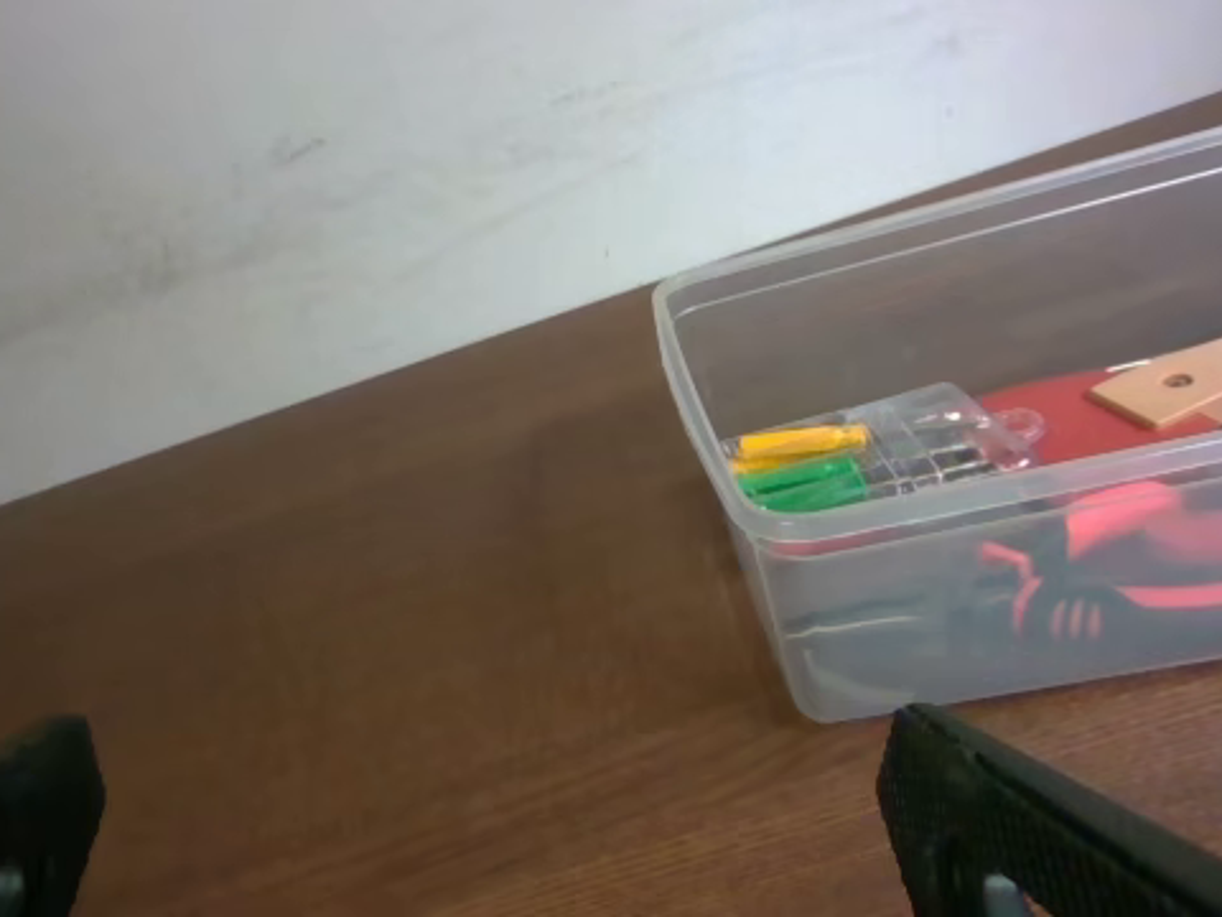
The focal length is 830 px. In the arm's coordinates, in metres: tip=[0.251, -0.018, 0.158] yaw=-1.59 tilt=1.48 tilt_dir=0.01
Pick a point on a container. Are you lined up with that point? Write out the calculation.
Container: pixel (1108, 564)
Spot straight below the gripper: below the picture
Error right in the picture ≈ 0.140 m
Error up in the picture ≈ 0.110 m
Picture right, in the arm's axes = (cos(yaw), sin(yaw)) = (cos(-1.59), sin(-1.59)) = (-0.019, -1.000)
Picture up, in the arm's axes = (-sin(yaw), cos(yaw)) = (1.000, -0.019)
Move = error right × picture right + error up × picture up = 0.140 × (-0.019, -1.000) + 0.110 × (1.000, -0.019) = (0.107, -0.142) m
Target = tip + move = (0.251, -0.018) + (0.107, -0.142) = (0.358, -0.160) m
Length of the move = √(0.107² + (-0.142)²) = 0.178 m
Lined up (within 0.02 m)? 0.178 ≥ 0.02, so no
